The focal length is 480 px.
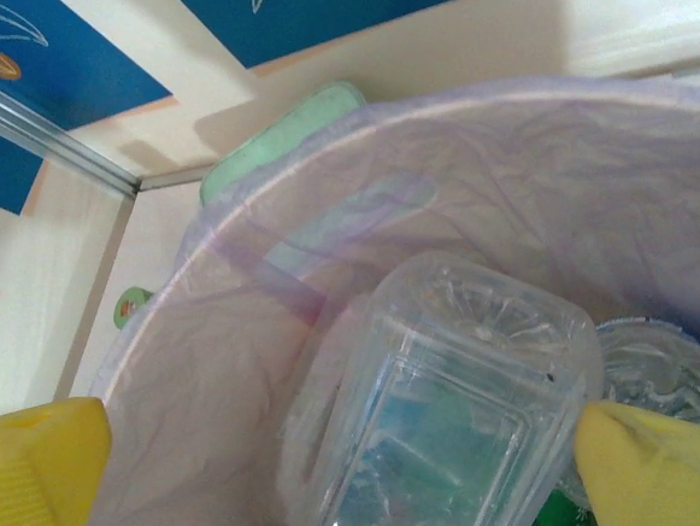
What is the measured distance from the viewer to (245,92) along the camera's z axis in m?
0.563

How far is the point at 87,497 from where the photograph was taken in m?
0.088

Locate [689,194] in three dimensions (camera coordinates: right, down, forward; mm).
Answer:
(98, -20, 138)

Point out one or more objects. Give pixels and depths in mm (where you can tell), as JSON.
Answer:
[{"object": "pink liner", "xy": [229, 373], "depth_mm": 221}, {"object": "clear bottle", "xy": [446, 398]}]

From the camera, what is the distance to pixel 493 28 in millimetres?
426

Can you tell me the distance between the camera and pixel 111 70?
56.1 cm

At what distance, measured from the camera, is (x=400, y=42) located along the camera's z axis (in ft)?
1.500

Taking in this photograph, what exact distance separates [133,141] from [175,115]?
12.9 centimetres

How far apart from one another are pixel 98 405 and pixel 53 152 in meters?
0.782

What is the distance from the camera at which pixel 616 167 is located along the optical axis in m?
0.144

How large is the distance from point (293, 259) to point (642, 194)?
132 millimetres

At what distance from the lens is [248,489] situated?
0.245m

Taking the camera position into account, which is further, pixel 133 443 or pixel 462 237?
pixel 462 237

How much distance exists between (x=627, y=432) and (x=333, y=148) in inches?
4.84

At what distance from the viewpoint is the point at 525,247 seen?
8.63 inches

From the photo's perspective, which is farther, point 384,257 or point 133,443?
point 384,257

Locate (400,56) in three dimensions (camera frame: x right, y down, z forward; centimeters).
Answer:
(5.1, -20.9, 47.4)

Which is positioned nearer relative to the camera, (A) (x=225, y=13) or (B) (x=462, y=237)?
(B) (x=462, y=237)
